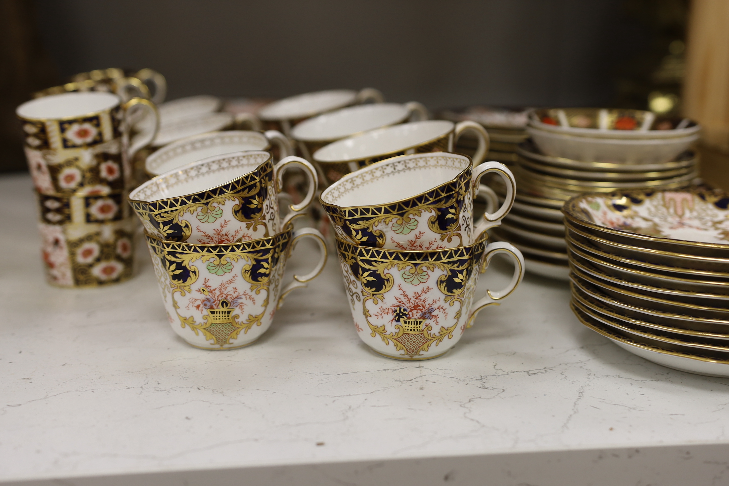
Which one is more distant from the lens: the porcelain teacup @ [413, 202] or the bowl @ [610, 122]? bowl
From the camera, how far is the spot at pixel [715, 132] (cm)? 68.7
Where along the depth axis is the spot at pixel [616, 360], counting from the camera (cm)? 52.3
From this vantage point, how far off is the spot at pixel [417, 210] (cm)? 49.6
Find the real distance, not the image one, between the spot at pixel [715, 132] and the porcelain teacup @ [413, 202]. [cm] 31.2
